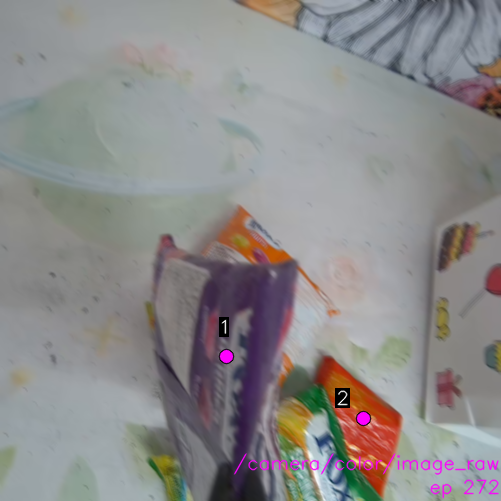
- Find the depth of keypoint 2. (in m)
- 0.293m
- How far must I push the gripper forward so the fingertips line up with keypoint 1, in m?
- 0.015m
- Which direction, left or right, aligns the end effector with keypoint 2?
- Right
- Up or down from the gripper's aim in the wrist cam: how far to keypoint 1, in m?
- Up by 0.031m
